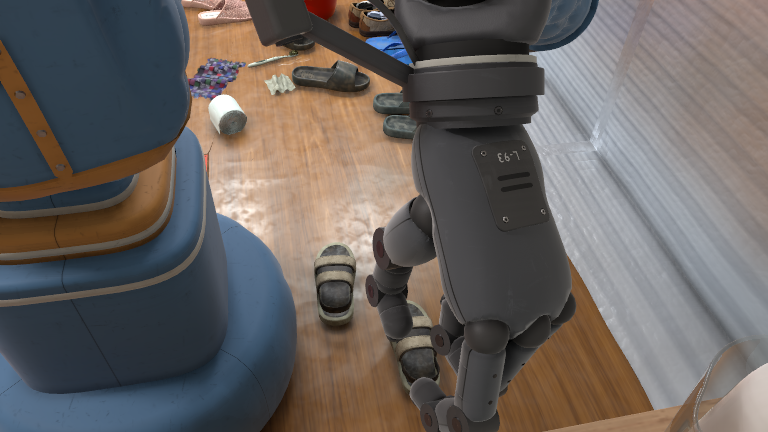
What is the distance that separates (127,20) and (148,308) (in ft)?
1.394

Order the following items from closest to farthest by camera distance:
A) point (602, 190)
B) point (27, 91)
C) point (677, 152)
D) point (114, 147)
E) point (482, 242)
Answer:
point (482, 242), point (27, 91), point (114, 147), point (677, 152), point (602, 190)

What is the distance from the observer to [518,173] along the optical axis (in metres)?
0.262

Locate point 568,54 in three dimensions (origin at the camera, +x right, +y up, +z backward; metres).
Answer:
(0.573, 0.502, -1.823)

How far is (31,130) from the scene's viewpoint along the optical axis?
0.587 metres

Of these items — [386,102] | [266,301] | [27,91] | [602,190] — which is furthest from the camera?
[386,102]

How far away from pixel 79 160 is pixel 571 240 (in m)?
1.163

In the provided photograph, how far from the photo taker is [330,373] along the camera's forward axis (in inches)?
46.99

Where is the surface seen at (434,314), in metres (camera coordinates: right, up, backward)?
(0.112, -0.219, -1.304)

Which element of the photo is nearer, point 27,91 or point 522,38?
point 522,38

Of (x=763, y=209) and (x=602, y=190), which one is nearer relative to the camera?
(x=763, y=209)

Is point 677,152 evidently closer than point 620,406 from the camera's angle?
No

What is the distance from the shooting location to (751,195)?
46.39 inches

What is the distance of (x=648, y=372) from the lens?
4.003ft

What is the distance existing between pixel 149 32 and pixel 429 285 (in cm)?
92.3

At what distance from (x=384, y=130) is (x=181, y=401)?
102.8 centimetres

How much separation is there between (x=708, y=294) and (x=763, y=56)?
52.7 centimetres

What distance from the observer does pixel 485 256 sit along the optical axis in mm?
245

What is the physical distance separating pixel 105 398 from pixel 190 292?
0.824ft

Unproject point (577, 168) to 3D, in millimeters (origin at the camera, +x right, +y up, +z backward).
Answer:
(549, 135, -1666)

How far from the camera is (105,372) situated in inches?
35.73

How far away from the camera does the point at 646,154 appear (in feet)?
4.914

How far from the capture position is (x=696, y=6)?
49.81 inches
